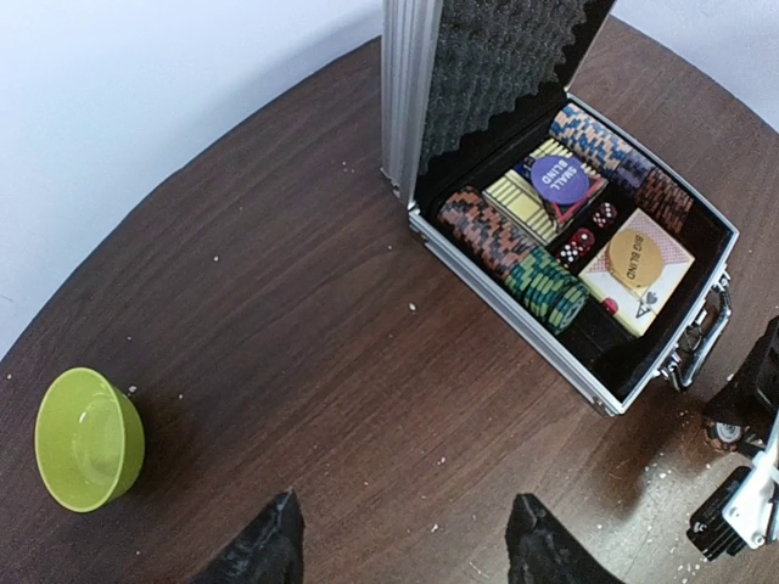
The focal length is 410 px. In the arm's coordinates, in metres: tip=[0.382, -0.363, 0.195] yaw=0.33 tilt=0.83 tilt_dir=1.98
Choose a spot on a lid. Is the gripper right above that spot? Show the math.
Lid: at (509, 55)
Spot straight below the gripper: (426, 487)
Gap right in the image ≈ 0.065 m
Gap up in the image ≈ 0.252 m
Image right, in the arm's axes = (cos(yaw), sin(yaw)) = (cos(0.33), sin(0.33)) = (0.946, 0.324)
Image up, in the arm's axes = (-sin(yaw), cos(yaw)) = (-0.324, 0.946)
Move = gap right · image right + gap up · image up = 0.065 · (0.946, 0.324) + 0.252 · (-0.324, 0.946) = (-0.020, 0.259) m
Goal = tip + move = (0.382, -0.363) + (-0.020, 0.259) = (0.362, -0.104) m
Length of the move = √((-0.020)² + 0.259²) = 0.260 m
Lined up (within 0.02 m)? 0.260 ≥ 0.02, so no
